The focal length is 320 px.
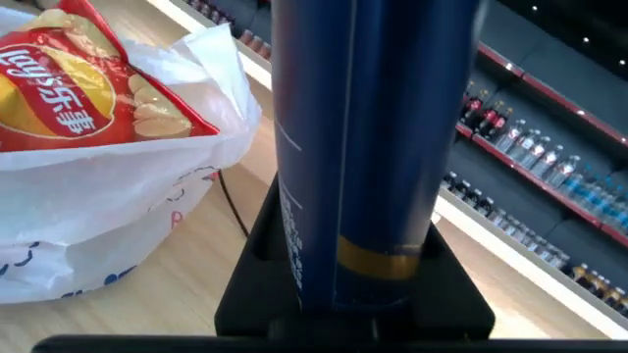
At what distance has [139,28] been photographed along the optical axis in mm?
550

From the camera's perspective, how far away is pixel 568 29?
160.5 cm

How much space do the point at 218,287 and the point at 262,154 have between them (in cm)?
26.9

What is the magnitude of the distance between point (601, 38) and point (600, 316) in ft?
5.770

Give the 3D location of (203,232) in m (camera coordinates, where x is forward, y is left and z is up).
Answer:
(0.345, 0.120, -0.062)

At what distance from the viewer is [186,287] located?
273 mm

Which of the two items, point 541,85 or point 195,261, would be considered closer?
point 195,261

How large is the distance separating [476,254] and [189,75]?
1.387 ft

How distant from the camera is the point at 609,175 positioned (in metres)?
1.613

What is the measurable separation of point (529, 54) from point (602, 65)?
33.4 centimetres

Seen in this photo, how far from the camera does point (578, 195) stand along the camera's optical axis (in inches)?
60.33

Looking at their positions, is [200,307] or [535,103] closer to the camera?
[200,307]

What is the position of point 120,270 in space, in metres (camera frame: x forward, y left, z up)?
(0.227, 0.139, -0.068)

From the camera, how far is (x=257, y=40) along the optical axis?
69.45 inches

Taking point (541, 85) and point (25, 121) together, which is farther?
point (541, 85)

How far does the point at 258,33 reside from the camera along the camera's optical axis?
186.5 centimetres

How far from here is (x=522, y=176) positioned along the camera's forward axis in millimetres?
1724
